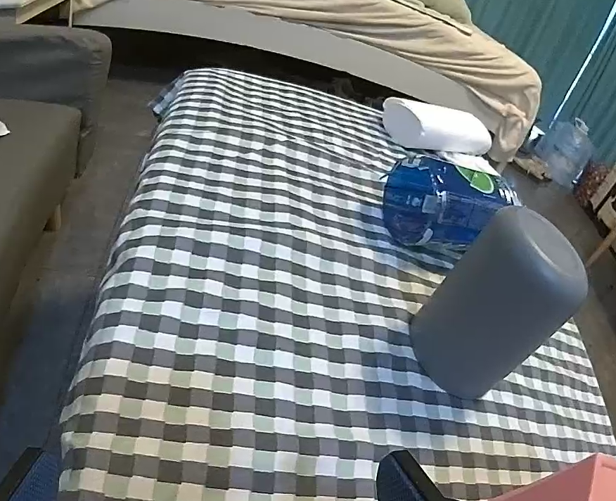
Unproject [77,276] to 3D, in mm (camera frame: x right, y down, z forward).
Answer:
(-451, 39, 768)

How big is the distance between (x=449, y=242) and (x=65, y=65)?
746mm

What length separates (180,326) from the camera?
0.205 m

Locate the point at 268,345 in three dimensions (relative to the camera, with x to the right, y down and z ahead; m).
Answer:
(-0.020, 0.049, 0.217)

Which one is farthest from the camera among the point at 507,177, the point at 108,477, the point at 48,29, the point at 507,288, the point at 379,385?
the point at 507,177

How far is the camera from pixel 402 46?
1.466 meters

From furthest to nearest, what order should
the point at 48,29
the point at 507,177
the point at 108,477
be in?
the point at 507,177 → the point at 48,29 → the point at 108,477

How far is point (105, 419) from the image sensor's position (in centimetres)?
15.6

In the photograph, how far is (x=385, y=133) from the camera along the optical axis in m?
0.491

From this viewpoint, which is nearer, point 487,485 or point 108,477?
point 108,477

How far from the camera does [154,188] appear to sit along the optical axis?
0.276m

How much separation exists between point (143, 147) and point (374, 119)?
86.1 centimetres

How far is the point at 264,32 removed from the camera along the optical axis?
4.580 ft

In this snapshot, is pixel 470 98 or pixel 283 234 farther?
pixel 470 98

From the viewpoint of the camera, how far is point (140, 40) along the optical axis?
158.0cm

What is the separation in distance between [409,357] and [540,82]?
5.973ft

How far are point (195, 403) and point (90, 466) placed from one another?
5.6 cm

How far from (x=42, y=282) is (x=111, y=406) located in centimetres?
70.5

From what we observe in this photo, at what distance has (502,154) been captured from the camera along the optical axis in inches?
68.50

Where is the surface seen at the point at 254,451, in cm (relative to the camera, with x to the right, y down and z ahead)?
(-2.1, 8.6, 17.1)

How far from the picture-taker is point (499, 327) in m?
0.208

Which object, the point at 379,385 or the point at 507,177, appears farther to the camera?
the point at 507,177

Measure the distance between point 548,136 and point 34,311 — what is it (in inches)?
127.26
